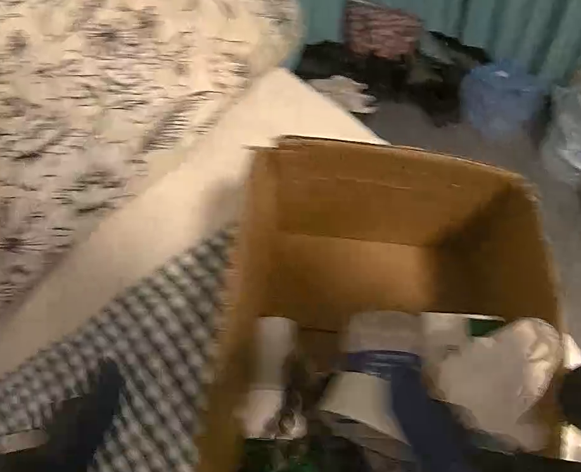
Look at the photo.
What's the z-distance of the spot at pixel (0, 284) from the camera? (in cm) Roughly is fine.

31 centimetres

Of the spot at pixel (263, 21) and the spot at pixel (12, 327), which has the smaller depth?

the spot at pixel (12, 327)

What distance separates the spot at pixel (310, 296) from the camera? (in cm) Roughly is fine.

35 centimetres

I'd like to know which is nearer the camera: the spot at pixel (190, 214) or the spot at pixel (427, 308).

the spot at pixel (427, 308)

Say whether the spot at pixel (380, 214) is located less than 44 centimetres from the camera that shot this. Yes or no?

yes

